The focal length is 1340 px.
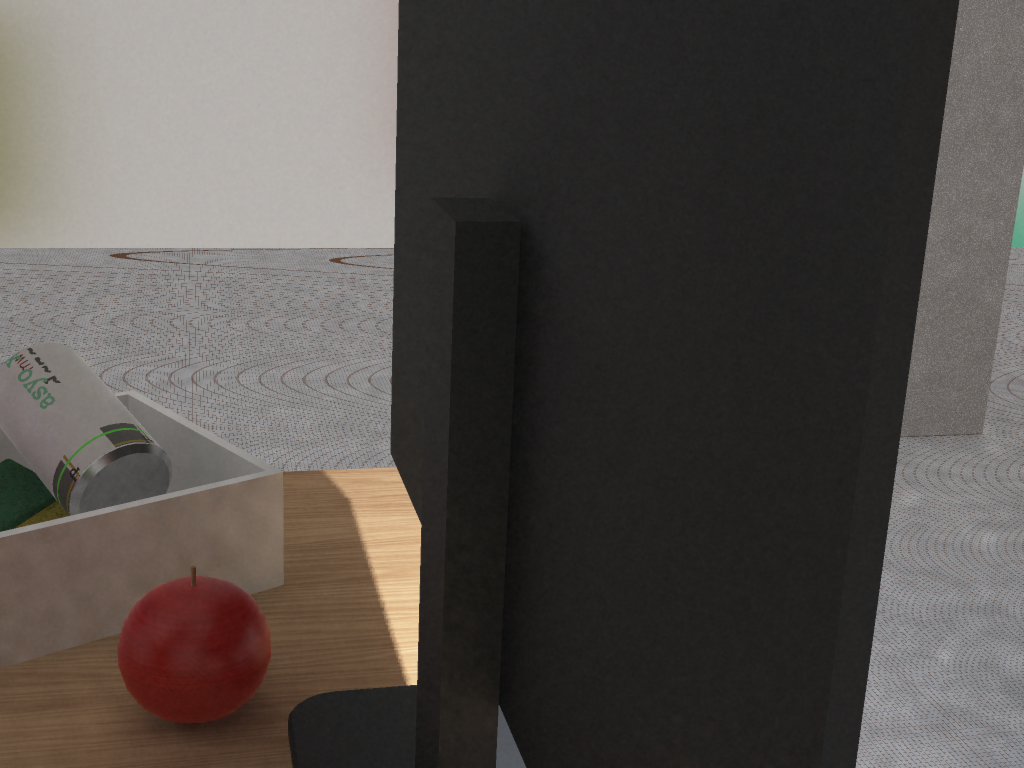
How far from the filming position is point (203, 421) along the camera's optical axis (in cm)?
319.3

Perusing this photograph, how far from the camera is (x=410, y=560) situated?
0.88 m

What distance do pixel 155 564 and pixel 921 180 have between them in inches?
24.11

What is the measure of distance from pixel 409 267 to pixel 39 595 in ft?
0.89

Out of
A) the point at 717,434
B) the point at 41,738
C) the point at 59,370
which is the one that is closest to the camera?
the point at 717,434

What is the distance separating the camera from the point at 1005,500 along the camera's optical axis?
2922 millimetres

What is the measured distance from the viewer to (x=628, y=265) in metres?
0.39

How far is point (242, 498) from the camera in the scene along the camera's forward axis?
796 millimetres

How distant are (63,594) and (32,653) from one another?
36 mm

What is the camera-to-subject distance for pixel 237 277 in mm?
4692

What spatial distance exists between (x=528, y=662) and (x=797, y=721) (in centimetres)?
23.9

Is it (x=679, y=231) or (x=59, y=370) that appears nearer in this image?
(x=679, y=231)

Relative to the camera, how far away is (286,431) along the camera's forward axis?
315.0cm

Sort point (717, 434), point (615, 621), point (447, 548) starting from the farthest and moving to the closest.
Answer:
point (447, 548) → point (615, 621) → point (717, 434)

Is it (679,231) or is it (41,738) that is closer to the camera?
(679,231)

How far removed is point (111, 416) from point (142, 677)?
202 mm

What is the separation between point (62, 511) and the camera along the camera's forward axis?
0.83m

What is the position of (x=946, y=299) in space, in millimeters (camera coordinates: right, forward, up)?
(1047, 3220, 204)

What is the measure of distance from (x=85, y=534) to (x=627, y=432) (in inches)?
17.35

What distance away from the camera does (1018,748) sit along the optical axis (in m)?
1.95

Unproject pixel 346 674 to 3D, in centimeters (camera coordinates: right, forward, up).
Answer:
(-9.0, 73.0, -15.9)

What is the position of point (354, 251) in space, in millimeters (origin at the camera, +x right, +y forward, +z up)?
(-615, 5221, 518)

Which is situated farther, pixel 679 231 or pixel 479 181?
pixel 479 181
